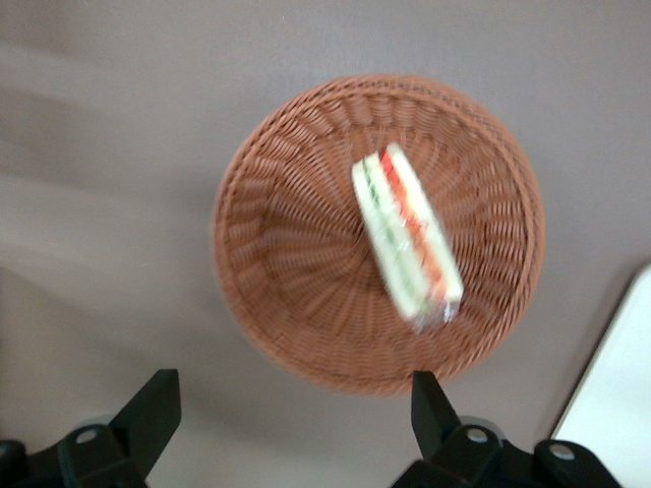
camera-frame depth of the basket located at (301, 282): 407 mm
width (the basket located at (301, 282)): 287 mm
